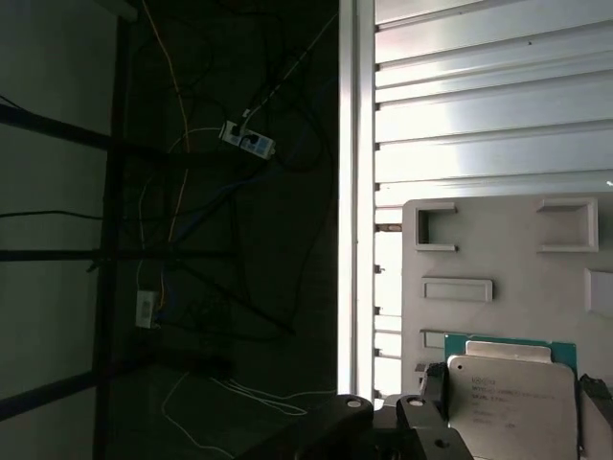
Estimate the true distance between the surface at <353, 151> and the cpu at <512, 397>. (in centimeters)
Straight line: 27.8cm.
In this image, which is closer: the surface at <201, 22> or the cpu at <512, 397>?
The cpu at <512, 397> is closer.
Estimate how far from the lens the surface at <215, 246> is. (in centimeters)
Depth: 148.2cm.
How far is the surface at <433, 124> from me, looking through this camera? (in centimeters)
Close to 34.0cm.
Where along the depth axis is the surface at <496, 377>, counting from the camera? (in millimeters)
The surface at <496, 377> sits about 126mm away.
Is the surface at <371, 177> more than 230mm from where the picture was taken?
Yes.
